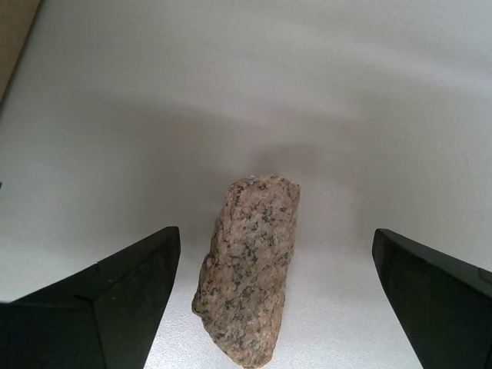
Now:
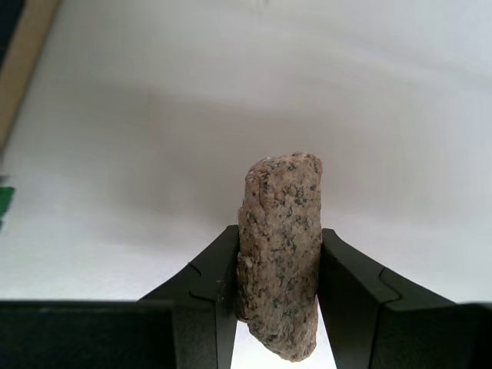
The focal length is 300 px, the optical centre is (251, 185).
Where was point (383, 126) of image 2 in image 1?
[418, 135]
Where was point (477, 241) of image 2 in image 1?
out of view
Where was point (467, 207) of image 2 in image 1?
out of view
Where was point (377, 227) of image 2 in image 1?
hidden
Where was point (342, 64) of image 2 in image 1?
[373, 65]
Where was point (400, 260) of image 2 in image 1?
hidden
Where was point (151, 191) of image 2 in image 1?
[159, 205]
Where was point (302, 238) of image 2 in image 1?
moved
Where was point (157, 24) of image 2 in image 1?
[170, 23]
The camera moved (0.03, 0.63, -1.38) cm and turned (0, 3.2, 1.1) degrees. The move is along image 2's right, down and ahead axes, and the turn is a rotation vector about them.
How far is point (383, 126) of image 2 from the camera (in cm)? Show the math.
In image 1: (418, 135)
Lens distortion: small
Without the rotation = (418, 135) rotated by (0, -3.2, -1.1) degrees = (396, 133)
Disparity in x = 396 - 383 = 13 px
Pixels from centre = 396 - 251 = 145 px
Depth = (focal length * move right - pixels from centre * move ahead) / disparity = (300 * 0.03 - 145 * (-1.38)) / 13 = (9 - (-200.1)) / 13 = 209.1 / 13 = 16.1 cm
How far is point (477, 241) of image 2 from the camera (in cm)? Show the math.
In image 1: out of view, so can't triangulate
Estimated depth ≈ 15.6 cm
